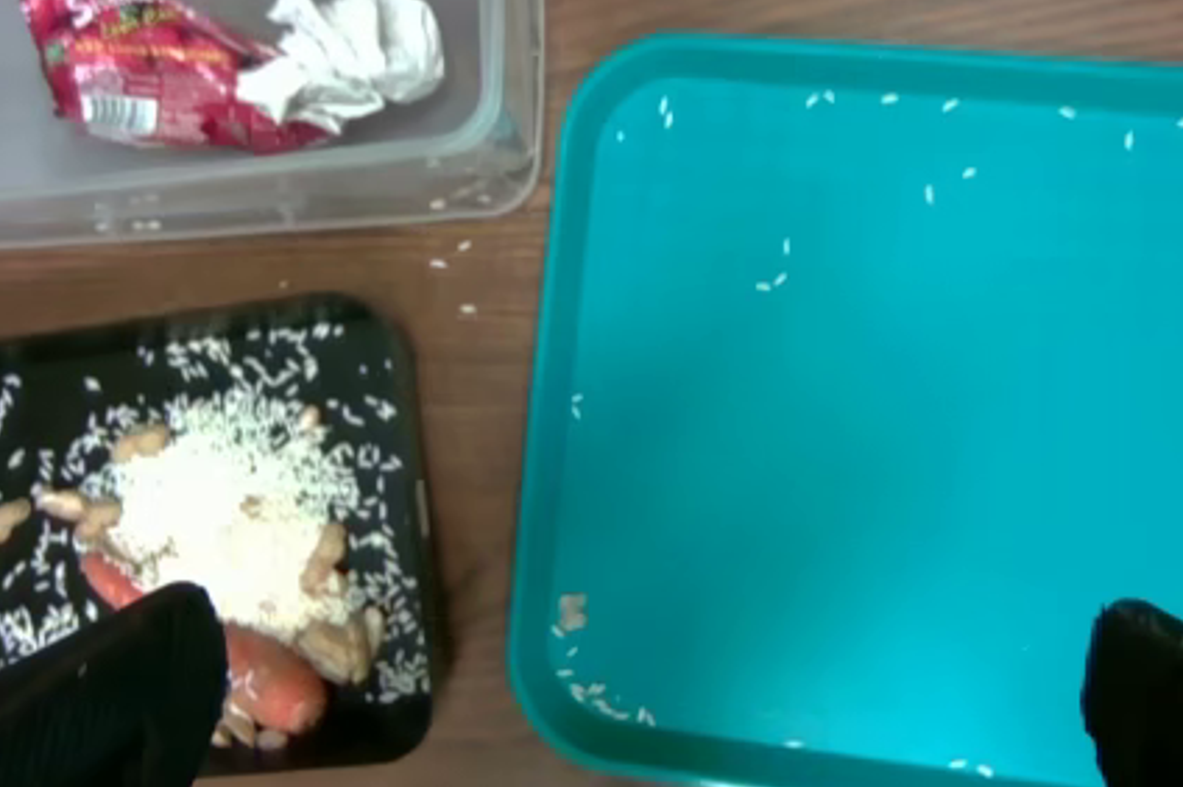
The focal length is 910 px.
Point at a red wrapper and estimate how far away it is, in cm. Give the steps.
Pixel: (143, 62)
Edge pixels: (169, 145), (180, 4)
Size in the image = sqrt((180 - 169)^2 + (145 - 4)^2) = 141 px
Actual size ≈ 6.1 cm
Depth = focal length * actual size / size in the image = 910 * 6.1 / 141 = 39.4 cm
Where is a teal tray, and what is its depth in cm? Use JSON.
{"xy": [1036, 339], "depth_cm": 36.5}
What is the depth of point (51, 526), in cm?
40.8
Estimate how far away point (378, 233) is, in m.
0.398
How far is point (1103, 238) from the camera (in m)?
0.363
